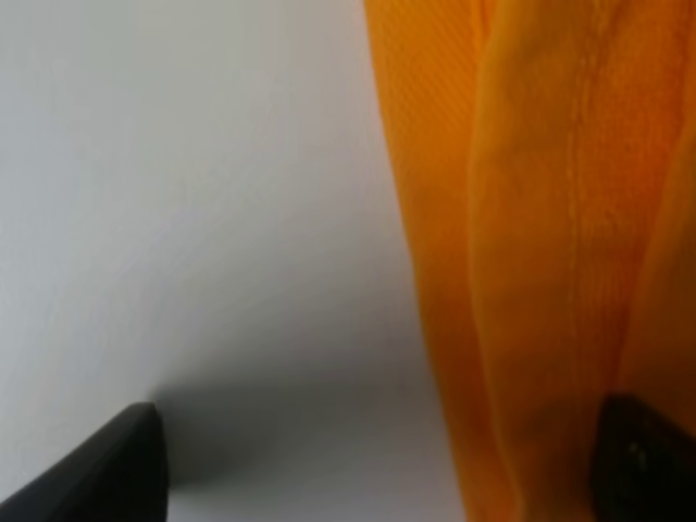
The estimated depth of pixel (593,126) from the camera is 11.2 centimeters.
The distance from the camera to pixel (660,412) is 12.0 centimeters.
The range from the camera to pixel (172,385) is 12.1 centimeters.
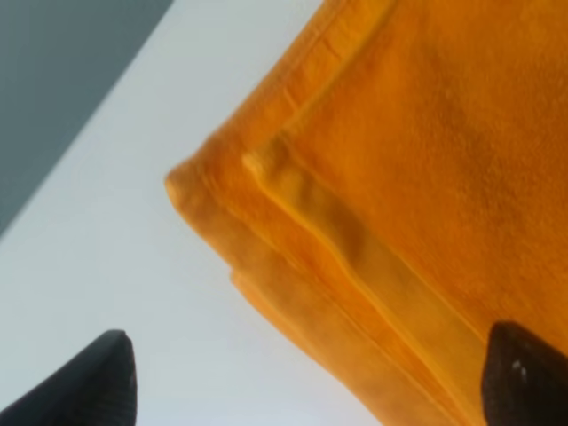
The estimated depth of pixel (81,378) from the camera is 9.7 centimeters.
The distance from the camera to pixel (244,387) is 22.2 centimeters.
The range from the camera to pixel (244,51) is 24.7 centimeters.
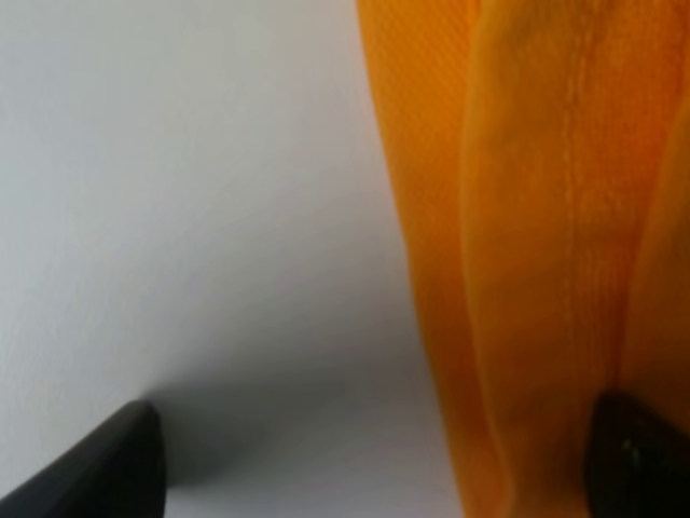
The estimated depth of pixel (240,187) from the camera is 11.3 centimeters.
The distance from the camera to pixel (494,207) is 11.2 centimeters.
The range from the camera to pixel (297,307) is 12.0 centimeters.
